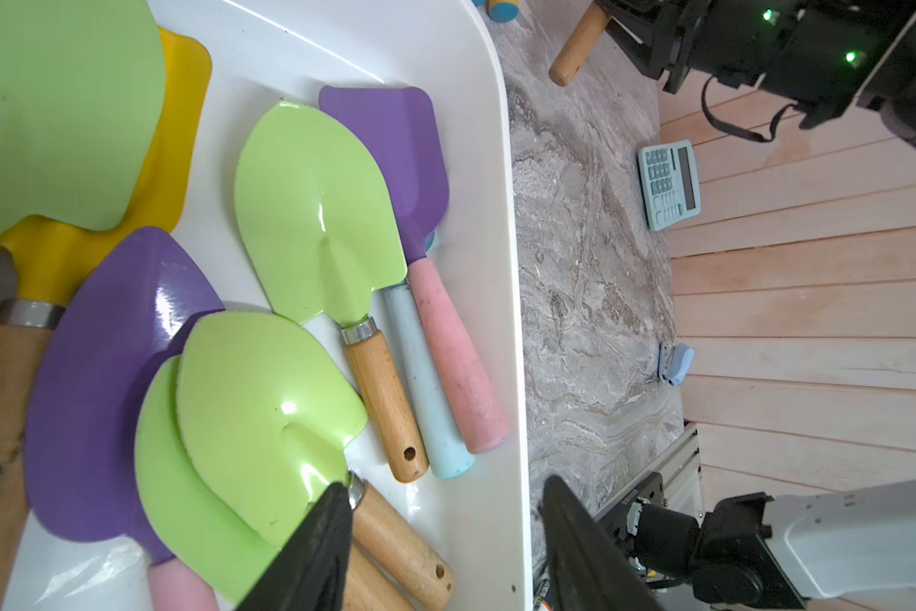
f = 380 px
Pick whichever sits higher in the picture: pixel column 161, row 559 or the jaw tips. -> the jaw tips
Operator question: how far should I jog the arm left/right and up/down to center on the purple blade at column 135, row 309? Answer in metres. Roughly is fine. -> 0.11 metres left / 0.02 metres up
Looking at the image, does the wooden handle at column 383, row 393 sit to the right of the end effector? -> no
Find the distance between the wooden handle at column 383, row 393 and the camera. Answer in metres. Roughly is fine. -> 0.20 metres
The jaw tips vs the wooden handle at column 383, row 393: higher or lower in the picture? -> lower
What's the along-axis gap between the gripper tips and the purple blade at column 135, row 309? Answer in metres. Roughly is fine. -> 0.05 metres
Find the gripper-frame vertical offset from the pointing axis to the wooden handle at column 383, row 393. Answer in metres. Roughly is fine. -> 0.05 metres down
